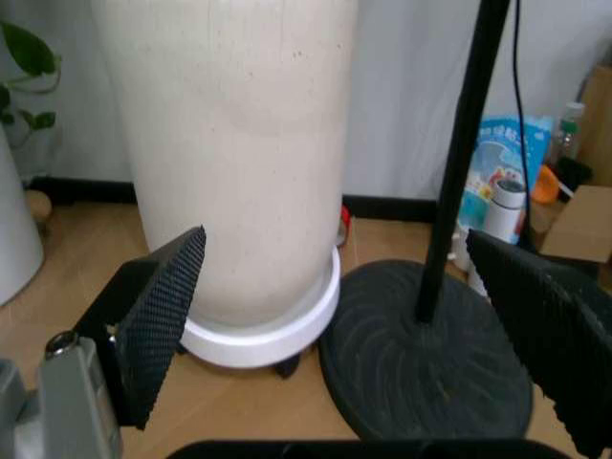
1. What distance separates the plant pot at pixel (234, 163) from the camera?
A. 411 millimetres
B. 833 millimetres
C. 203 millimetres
A.
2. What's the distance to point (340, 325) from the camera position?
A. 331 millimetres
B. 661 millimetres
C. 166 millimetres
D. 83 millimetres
B.
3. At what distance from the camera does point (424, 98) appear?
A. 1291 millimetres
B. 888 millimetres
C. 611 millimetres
B.
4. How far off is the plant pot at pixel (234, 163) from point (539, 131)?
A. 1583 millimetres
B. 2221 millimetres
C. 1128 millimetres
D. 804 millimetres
D.
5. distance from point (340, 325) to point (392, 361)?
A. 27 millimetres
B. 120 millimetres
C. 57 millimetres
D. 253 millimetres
B.
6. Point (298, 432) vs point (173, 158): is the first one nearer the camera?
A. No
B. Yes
A.
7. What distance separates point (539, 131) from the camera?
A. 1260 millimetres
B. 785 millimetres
B.
